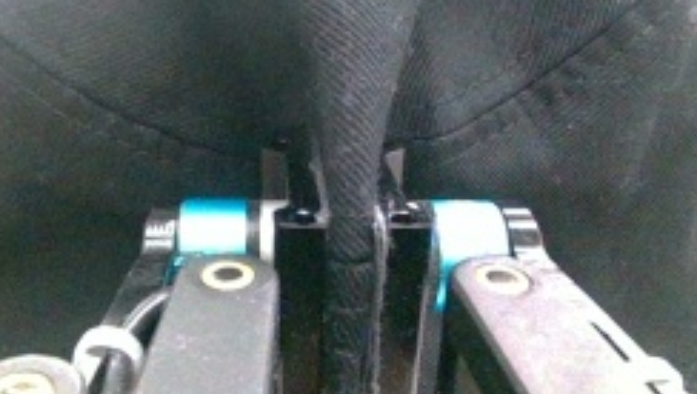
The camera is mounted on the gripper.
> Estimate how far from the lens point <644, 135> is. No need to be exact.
I'd say 117 millimetres.
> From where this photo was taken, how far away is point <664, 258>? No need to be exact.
Close to 136 millimetres.
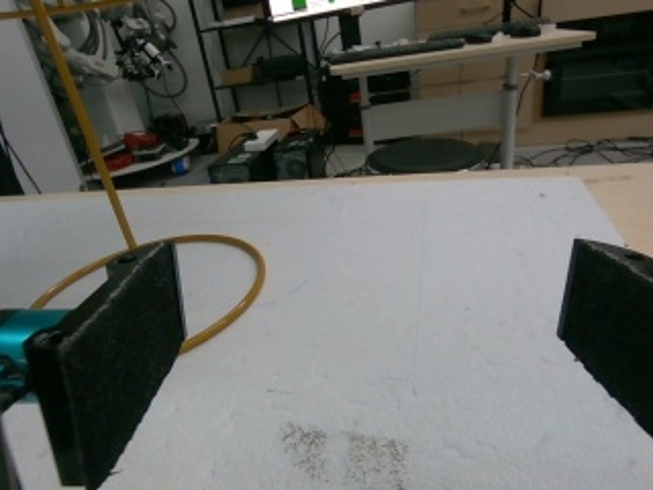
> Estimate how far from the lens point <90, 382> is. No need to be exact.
I'd say 65 millimetres.
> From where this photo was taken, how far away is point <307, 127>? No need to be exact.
Close to 2658 millimetres.
